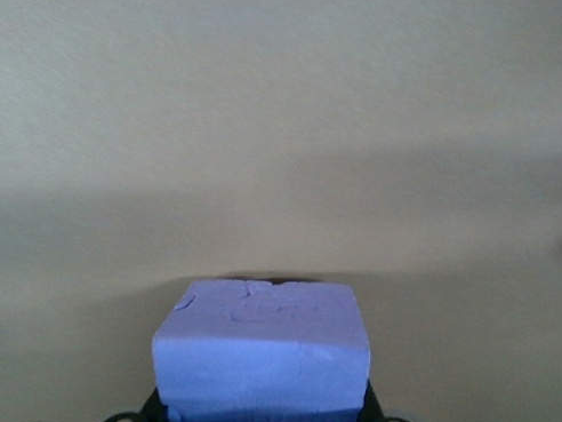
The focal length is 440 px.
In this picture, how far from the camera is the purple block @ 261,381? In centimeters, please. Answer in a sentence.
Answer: It's about 11.9 cm away.
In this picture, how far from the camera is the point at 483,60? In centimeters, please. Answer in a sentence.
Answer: It's about 17.7 cm away.
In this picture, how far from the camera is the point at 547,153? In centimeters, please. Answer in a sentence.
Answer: It's about 18.6 cm away.
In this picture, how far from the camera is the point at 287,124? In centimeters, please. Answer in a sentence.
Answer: It's about 17.7 cm away.
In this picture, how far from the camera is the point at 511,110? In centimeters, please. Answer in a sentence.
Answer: It's about 18.2 cm away.
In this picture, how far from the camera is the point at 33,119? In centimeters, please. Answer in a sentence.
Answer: It's about 17.1 cm away.
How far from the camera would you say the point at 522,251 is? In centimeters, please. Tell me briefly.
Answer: Depth: 19.4 cm.
